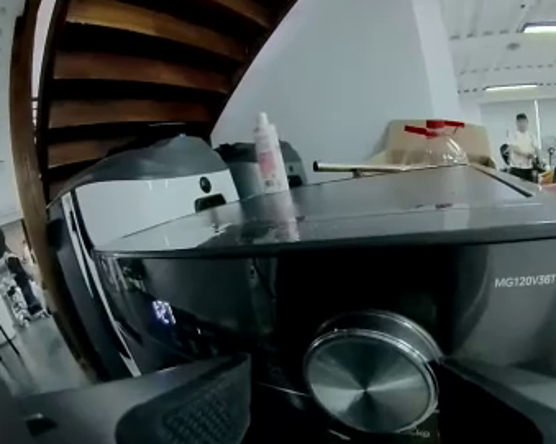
Camera-to-surface at (133, 104) range? Round it. Use a full sentence.

The camera's distance to the surface at (133, 104) comes out to 1.5 m.

Checking: how far is the surface at (496, 125) from my camera right now? Round it. Use a full sentence.

The surface at (496, 125) has a depth from the camera of 4.3 m.

i need the depth for the surface at (363, 159)
Round it. Use a full sentence.

The camera is separated from the surface at (363, 159) by 1.5 m.

how far away is the surface at (496, 94) from the camera in this shot
Round it. Use a full sentence.

Seen from the camera, the surface at (496, 94) lies at a depth of 4.1 m.

How much is the distance from the surface at (363, 159) to the surface at (223, 325)? Round it. Use a full sentence.

The segment joining the surface at (363, 159) and the surface at (223, 325) has a length of 1.6 m.

Next, the distance between the surface at (427, 294) and the surface at (496, 94). Round it. Use a full sentence.

From the surface at (427, 294) to the surface at (496, 94) it is 7.1 m.

